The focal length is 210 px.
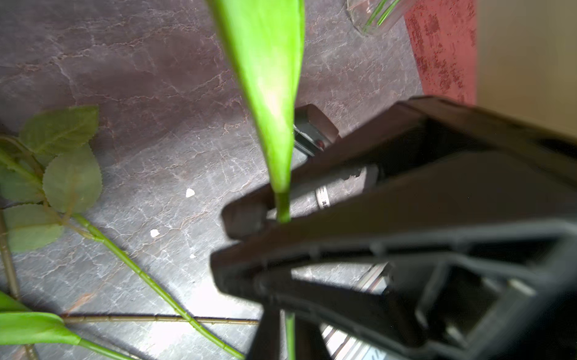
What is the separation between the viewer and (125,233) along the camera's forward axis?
0.19 meters

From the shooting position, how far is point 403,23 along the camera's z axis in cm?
50.7

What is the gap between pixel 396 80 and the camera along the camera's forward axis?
0.47 m

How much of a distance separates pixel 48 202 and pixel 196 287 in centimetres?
14.0

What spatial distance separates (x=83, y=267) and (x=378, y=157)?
244 millimetres

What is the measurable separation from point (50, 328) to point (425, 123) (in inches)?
10.60

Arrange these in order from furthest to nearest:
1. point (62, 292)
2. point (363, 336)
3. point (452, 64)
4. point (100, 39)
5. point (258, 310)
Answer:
point (452, 64)
point (258, 310)
point (100, 39)
point (62, 292)
point (363, 336)

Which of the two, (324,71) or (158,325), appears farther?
(324,71)

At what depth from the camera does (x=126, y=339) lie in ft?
0.61

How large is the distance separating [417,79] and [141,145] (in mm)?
603

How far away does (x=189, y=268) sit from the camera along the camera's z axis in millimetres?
219

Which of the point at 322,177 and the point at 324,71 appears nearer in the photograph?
the point at 322,177

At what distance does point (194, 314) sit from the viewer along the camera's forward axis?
21.8cm

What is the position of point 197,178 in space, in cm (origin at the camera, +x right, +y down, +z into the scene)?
(-10.1, -0.2, 23.0)

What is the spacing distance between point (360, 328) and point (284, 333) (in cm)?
24.5

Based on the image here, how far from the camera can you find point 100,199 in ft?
0.61

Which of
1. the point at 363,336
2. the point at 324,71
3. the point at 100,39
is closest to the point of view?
the point at 363,336

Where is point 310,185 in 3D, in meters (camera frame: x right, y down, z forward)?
(0.008, 0.002, 0.075)

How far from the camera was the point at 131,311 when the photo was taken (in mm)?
191

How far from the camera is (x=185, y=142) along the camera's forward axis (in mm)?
226

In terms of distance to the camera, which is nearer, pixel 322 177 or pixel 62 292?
pixel 322 177

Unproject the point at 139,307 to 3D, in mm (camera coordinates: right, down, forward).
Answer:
(-140, 112, 194)
